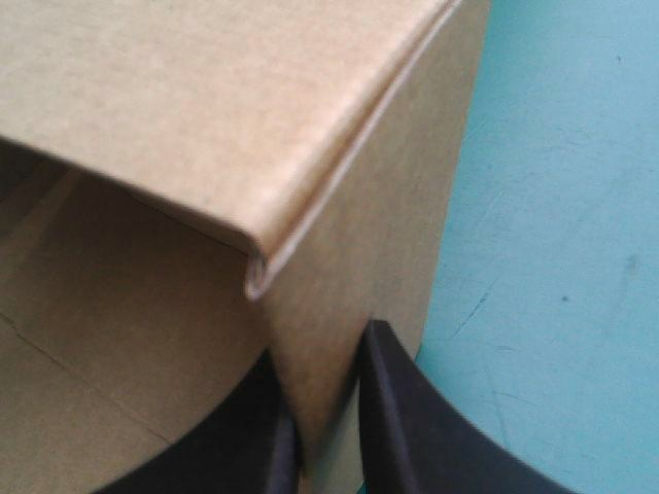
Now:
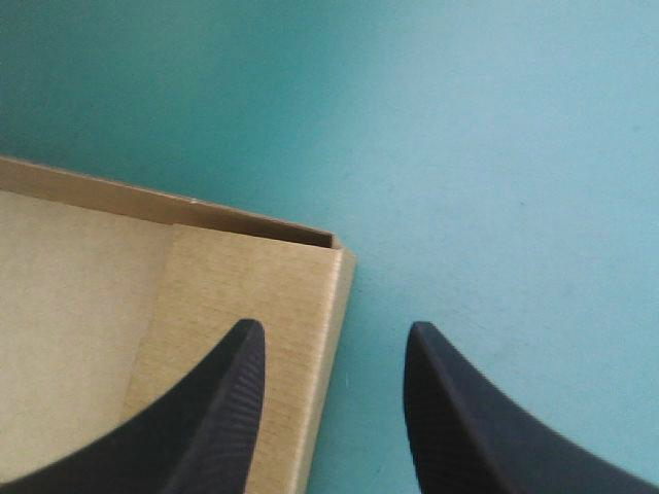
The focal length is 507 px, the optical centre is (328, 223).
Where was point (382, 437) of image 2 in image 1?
[477, 265]
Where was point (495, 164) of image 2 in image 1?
[586, 25]
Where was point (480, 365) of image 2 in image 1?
[592, 191]
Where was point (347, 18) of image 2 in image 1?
out of view
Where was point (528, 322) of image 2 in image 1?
[646, 148]
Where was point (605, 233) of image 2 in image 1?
out of view
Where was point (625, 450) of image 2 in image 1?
out of view
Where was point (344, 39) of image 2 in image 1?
out of view
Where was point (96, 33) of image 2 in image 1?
out of view
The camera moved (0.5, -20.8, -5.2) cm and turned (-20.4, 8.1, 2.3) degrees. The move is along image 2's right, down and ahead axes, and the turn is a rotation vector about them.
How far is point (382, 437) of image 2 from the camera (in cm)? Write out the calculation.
Match in image 1: (477, 265)
Lens distortion: small
With the camera's turn undone = (477, 265) rotated by (20.4, -8.1, -2.3) degrees = (403, 77)
Shift in y = 77 - 437 = -360 px
Pixels from centre = 77 - 223 = -146 px
Depth = (focal length · move down - pixels from centre · move ahead) / shift = (507 · (-20.8) - (-146) · (-5.2)) / (-360) = (-10545.6 - 759.2) / (-360) = -11304.8 / (-360) = 31.4 cm
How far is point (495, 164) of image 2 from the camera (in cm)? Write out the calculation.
Match in image 1: (586, 25)
Lens distortion: small
With the camera's turn undone = (586, 25) rotated by (20.4, -8.1, -2.3) degrees = (537, -216)
Shift in y = -216 - 164 = -380 px
Pixels from centre = -216 - 223 = -439 px
Depth = (focal length · move down - pixels from centre · move ahead) / shift = (507 · (-20.8) - (-439) · (-5.2)) / (-380) = (-10545.6 - 2282.8) / (-380) = -12828.4 / (-380) = 33.8 cm
